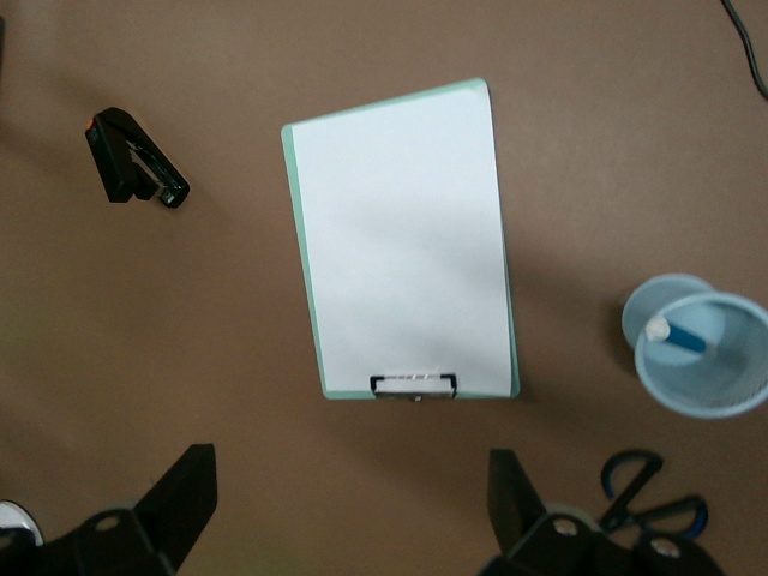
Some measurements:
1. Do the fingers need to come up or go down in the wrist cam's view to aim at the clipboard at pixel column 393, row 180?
up
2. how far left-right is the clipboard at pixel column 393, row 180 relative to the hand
right by 20 mm
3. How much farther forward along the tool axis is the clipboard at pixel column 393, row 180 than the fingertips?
324 mm
